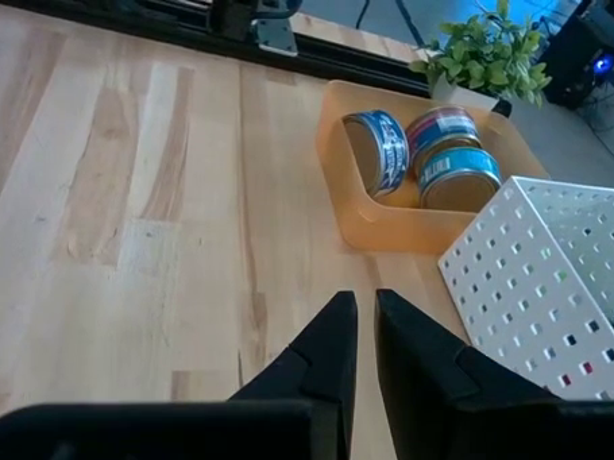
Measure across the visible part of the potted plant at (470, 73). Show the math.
Actual span ≈ 13.7 cm
Edge pixels: (432, 90), (538, 45)
Apparent span = √((538 − 432)² + (90 − 45)²) = 115 px
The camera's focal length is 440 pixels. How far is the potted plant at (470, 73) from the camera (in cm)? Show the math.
Distance = focal length × actual span / apparent span = 440 × 13.7 / 115 = 52.4 cm
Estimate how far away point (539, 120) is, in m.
2.963
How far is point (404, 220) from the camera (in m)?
0.386
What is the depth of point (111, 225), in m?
0.341
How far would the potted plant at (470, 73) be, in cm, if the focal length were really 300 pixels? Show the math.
Distance = focal length × actual span / apparent span = 300 × 13.7 / 115 = 35.7 cm
